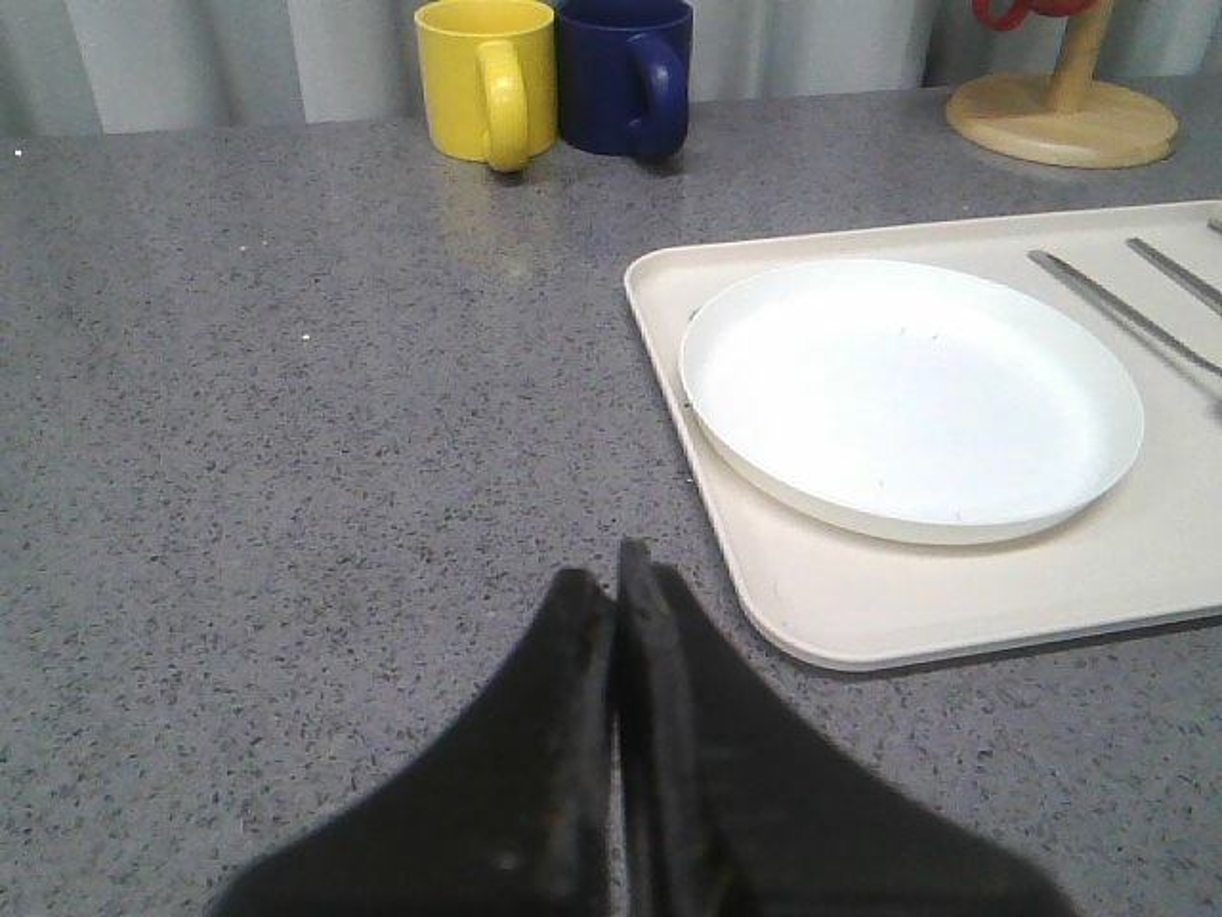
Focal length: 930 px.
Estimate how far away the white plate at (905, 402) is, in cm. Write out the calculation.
Physical size ≈ 18.2 cm
Opposite edges: (680, 351), (1136, 453)
Apparent size = sqrt((1136 - 680)^2 + (453 - 351)^2) = 467 px
Depth = focal length * physical size / apparent size = 930 * 18.2 / 467 = 36.2 cm
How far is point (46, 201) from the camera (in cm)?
56.0
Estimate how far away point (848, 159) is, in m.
0.61
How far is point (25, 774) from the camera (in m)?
0.27
